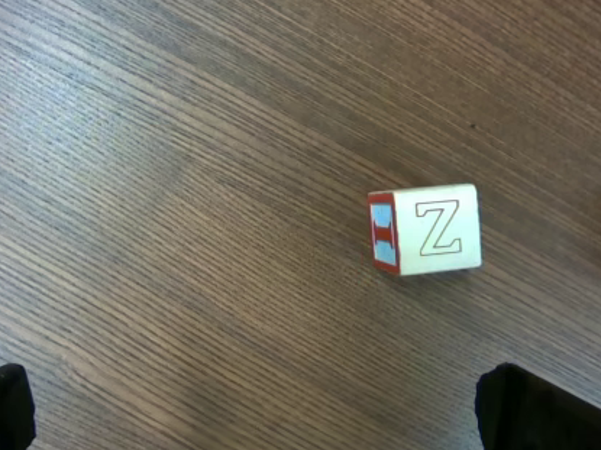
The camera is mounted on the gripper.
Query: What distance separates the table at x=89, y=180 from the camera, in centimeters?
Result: About 17.7 centimeters.
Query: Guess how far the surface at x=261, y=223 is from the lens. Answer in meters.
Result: The surface at x=261, y=223 sits about 0.188 meters away.
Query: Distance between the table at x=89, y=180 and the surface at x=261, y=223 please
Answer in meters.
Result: 0.069 meters
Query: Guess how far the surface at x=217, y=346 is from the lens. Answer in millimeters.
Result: Maybe 187 millimeters.
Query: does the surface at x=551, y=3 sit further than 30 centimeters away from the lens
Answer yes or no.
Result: No.
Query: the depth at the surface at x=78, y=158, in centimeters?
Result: 17.6 centimeters from the camera.
